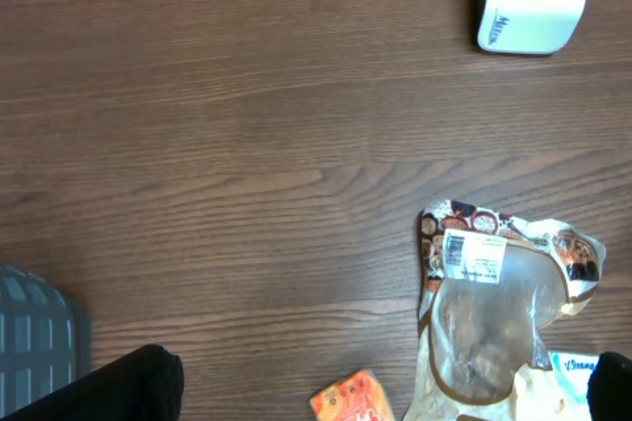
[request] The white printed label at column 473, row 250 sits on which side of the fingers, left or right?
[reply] The answer is right.
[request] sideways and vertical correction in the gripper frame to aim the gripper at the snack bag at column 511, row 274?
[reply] Move the gripper 0.097 m right and 0.100 m down.
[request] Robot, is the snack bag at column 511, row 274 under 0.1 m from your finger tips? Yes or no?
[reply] No.
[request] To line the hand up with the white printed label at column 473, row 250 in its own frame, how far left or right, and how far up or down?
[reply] Shift 0.071 m right and 0.091 m down.
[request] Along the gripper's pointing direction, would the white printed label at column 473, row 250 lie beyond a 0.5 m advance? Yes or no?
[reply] No.
